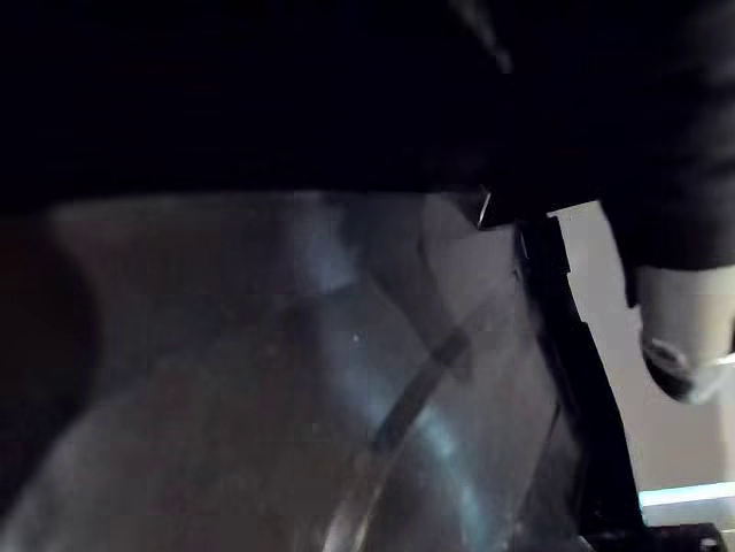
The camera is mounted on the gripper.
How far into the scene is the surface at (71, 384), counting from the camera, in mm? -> Around 100 mm
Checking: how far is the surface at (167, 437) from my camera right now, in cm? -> Around 11.7 cm
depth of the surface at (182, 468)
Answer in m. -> Around 0.119 m
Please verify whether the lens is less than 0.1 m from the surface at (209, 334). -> No
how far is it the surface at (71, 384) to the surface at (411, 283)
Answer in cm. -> Around 12.4 cm
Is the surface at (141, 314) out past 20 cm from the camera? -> No
